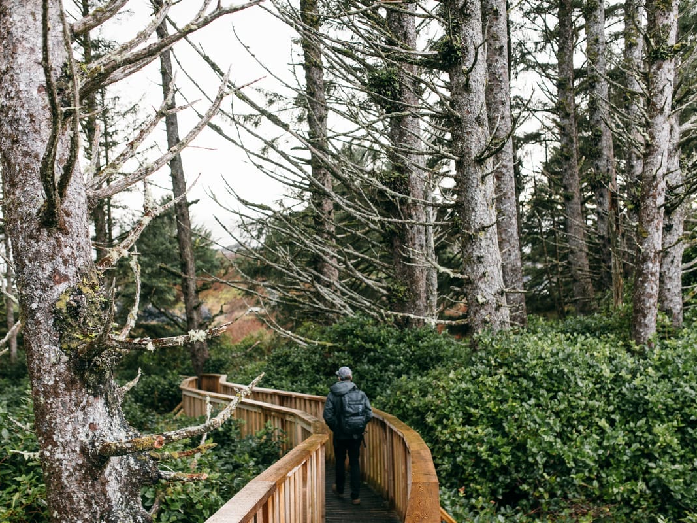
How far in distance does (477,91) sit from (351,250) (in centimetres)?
432

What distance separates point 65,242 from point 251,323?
3074 cm

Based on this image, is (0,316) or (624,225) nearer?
(624,225)

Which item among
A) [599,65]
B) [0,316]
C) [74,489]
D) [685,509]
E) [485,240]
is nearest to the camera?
[74,489]

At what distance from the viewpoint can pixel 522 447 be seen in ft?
22.0

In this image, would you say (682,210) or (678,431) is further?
(682,210)

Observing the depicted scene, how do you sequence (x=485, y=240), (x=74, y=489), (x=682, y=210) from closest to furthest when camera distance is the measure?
1. (x=74, y=489)
2. (x=485, y=240)
3. (x=682, y=210)

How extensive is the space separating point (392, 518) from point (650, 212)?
6.03 meters

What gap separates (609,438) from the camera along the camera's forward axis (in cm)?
660

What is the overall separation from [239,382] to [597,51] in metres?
12.1

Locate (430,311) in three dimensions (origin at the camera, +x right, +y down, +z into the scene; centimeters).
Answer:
(185, 112, 1248)

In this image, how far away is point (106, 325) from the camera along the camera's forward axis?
3080 millimetres

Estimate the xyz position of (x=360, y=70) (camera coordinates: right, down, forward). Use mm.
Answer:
(226, -3464, 10080)

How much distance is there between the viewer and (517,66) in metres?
18.3

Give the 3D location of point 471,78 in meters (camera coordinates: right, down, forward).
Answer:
(1.81, -2.69, 8.17)

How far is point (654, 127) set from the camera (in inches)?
342

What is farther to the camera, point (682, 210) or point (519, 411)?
point (682, 210)

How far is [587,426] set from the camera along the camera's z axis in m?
6.88

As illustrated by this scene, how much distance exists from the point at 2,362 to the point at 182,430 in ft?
58.6

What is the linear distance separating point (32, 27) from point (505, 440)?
6155mm

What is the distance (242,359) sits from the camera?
20190 mm

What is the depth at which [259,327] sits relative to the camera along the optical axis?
33.0 metres

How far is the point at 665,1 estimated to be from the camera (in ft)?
28.9
